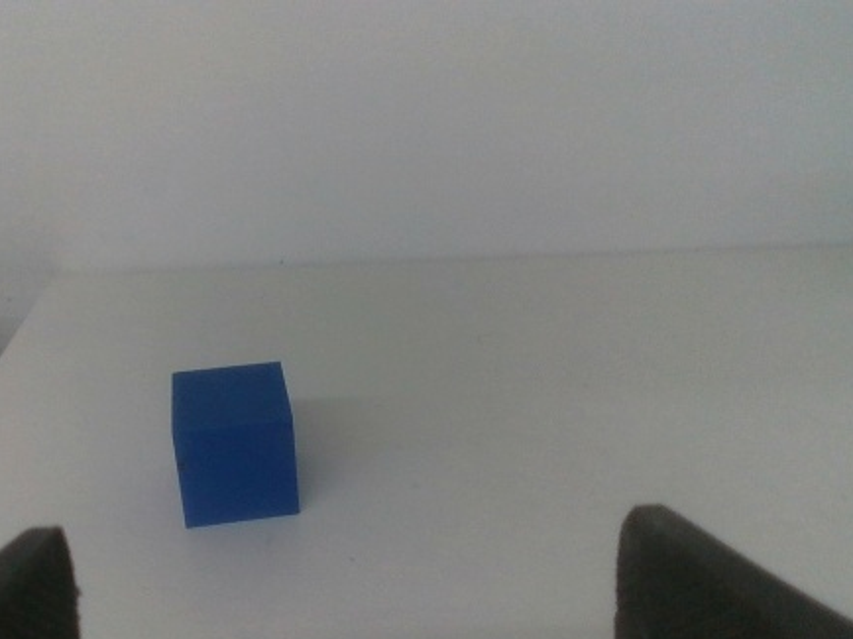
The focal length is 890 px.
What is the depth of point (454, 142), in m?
0.595
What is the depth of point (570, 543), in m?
0.362
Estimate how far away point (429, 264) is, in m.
0.638
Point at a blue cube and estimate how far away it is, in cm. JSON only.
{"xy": [236, 443], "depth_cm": 36.1}
